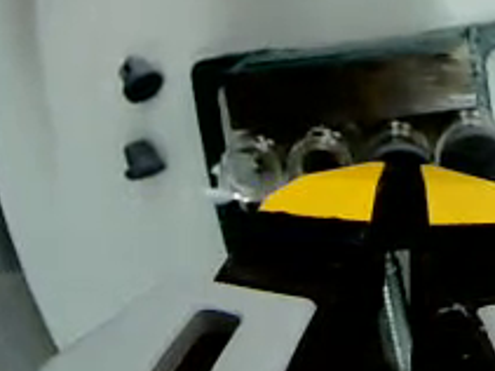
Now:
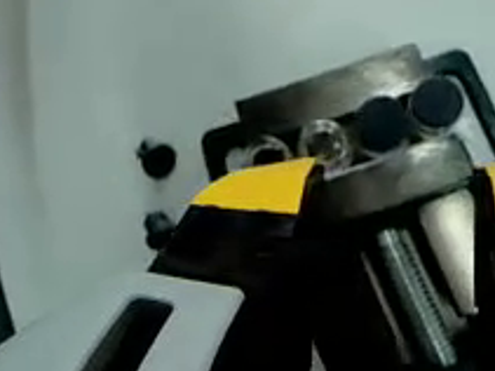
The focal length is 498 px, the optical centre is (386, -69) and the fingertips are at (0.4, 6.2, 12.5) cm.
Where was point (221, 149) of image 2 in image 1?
[211, 83]
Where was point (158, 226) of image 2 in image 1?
[140, 161]
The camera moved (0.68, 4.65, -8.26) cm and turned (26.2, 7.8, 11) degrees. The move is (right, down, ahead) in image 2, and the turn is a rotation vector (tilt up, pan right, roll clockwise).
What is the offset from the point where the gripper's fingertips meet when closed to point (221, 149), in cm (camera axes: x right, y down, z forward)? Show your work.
Same point in image 1: (211, 83)
Lens distortion: noticeable, but triangulation still works here
Without the rotation = (211, 83) rotated by (-26.2, -7.8, -11) degrees = (127, 482)
Parallax in y = 482 − 149 = 333 px
Pixels from centre = 482 − (-69) = 551 px
Depth = (focal length × move down − pixels from centre × move ahead) ÷ parallax = (498 × 4.65 − 551 × (-8.26)) ÷ 333 = (2315.7 − (-4551.26)) ÷ 333 = 6866.96 ÷ 333 = 20.6 cm
Right of the camera ≈ -7.6 cm
Down from the camera ≈ 10.1 cm
Offset = (right, down, depth) − fingertips = (-7.6, 10.1, 20.6) − (0.4, 6.2, 12.5) = (-8.0, 3.9, 8.1) cm
Is that point where the fingertips would close? no
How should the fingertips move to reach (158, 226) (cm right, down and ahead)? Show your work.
Same point in image 1: (140, 161)
Lens distortion: noticeable, but triangulation still works here
Without the rotation = (140, 161) rotated by (-26.2, -7.8, -11) degrees = (1, 696)
Parallax in y = 696 − 226 = 470 px
Pixels from centre = 696 − (-69) = 765 px
Depth = (focal length × move down − pixels from centre × move ahead) ÷ parallax = (498 × 4.65 − 765 × (-8.26)) ÷ 470 = (2315.7 − (-6318.9)) ÷ 470 = 8634.6 ÷ 470 = 18.4 cm
Right of the camera ≈ -10.6 cm
Down from the camera ≈ 13.7 cm
Offset = (right, down, depth) − fingertips = (-10.6, 13.7, 18.4) − (0.4, 6.2, 12.5) = (-11.0, 7.5, 5.9) cm
Is that point where the fingertips would close? no
